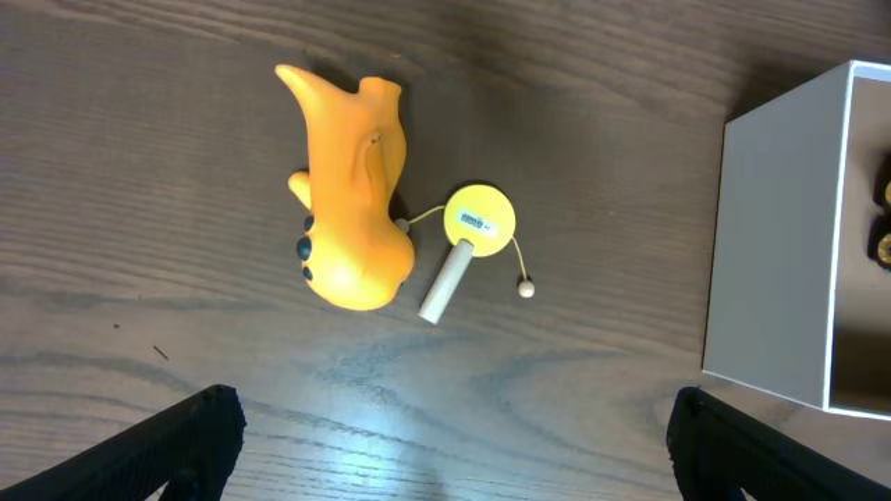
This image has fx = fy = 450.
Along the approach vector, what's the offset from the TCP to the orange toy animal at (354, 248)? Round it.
about 16 centimeters

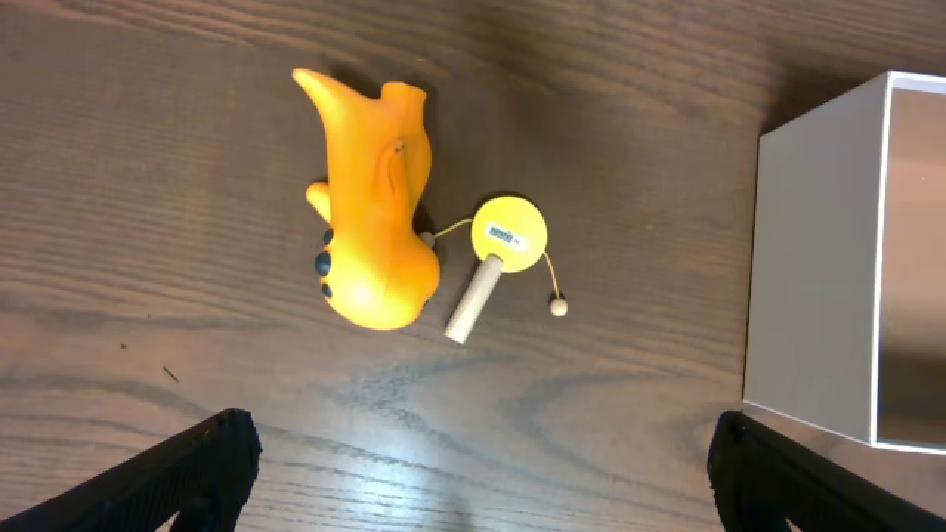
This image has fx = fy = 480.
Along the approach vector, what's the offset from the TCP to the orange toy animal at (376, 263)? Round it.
about 16 centimeters

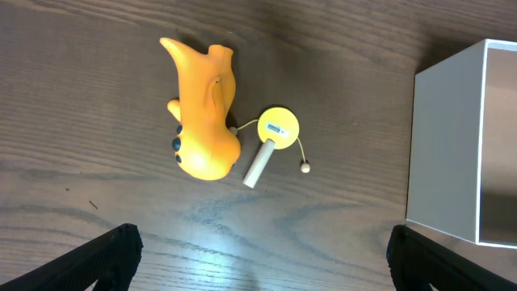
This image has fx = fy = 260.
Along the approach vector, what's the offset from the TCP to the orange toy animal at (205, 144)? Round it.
about 16 centimeters

